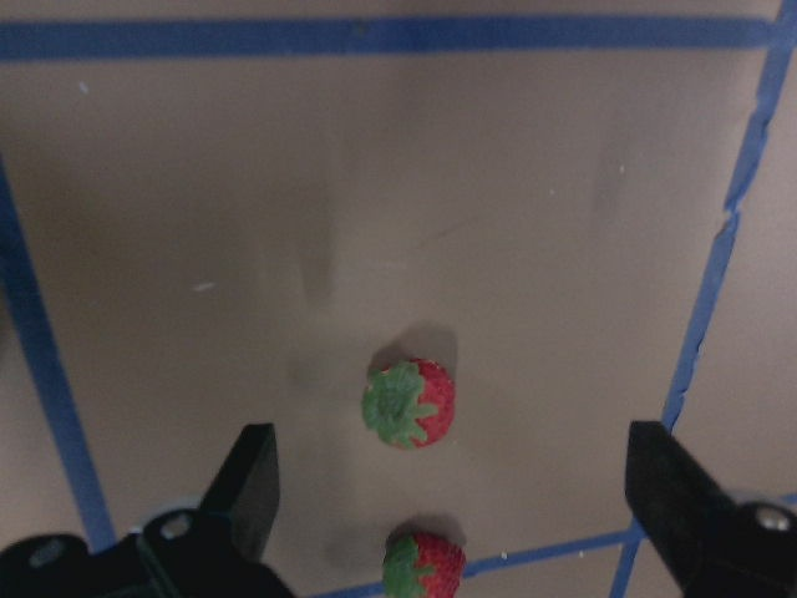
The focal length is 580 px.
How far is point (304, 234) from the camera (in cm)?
18.1
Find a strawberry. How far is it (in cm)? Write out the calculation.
Location: (407, 401)
Endpoints: (363, 403), (453, 403)
Span in the image = 453 - 363 = 90 px
Physical span: about 3.0 cm
Depth = focal length * physical span / span in the image = 580 * 3.0 / 90 = 19.3 cm
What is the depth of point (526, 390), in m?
0.233
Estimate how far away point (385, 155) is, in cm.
17.5
